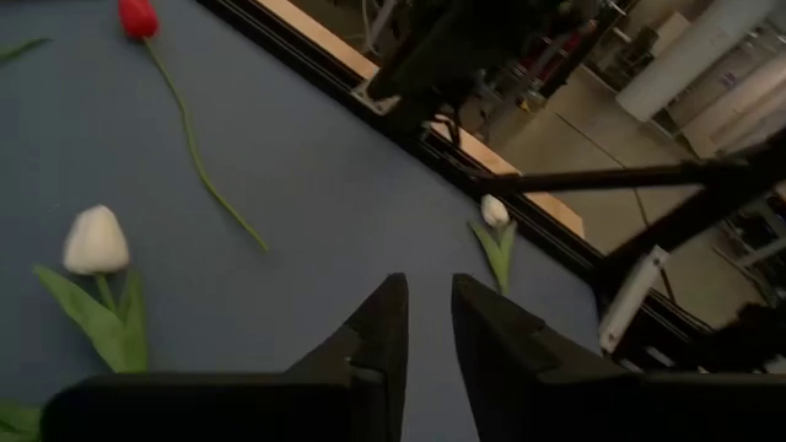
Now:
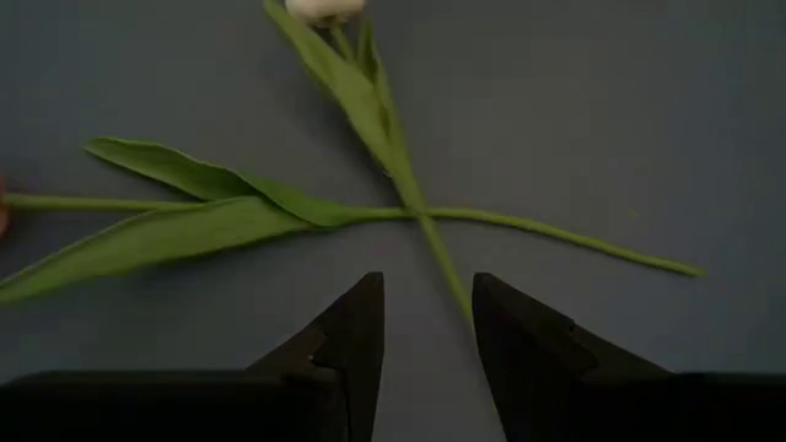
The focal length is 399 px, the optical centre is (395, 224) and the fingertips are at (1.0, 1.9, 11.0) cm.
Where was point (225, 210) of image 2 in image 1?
out of view
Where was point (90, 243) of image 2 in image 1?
out of view
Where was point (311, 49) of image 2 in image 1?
[71, 300]
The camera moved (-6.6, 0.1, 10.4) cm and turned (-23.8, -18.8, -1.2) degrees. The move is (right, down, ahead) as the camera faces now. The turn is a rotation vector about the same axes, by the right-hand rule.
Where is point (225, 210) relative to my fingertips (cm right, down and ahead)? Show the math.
In image 1: out of view, so can't triangulate
Estimated depth ≈ 14.1 cm
Right of the camera = (x − centre x) × depth ÷ focal length = (225 − 395) × 14.1 ÷ 399 = -6.0 cm
Down from the camera = (y − centre y) × depth ÷ focal length = (210 − 224) × 14.1 ÷ 399 = -0.5 cm
From the fingertips = (right, down, depth) − fingertips = (-6.0, -0.5, 14.1) − (1.0, 1.9, 11.0) = (-7.0, -2.4, 3.1) cm
Would closing now pinch that exact spot? no
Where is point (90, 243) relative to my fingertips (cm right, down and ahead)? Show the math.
In image 1: out of view, so can't triangulate
Estimated depth ≈ 12.3 cm
Right of the camera = (x − centre x) × depth ÷ focal length = (90 − 395) × 12.3 ÷ 399 = -9.4 cm
Down from the camera = (y − centre y) × depth ÷ focal length = (243 − 224) × 12.3 ÷ 399 = 0.6 cm
From the fingertips = (right, down, depth) − fingertips = (-9.4, 0.6, 12.3) − (1.0, 1.9, 11.0) = (-10.4, -1.3, 1.3) cm
Would closing now pinch that exact spot? no
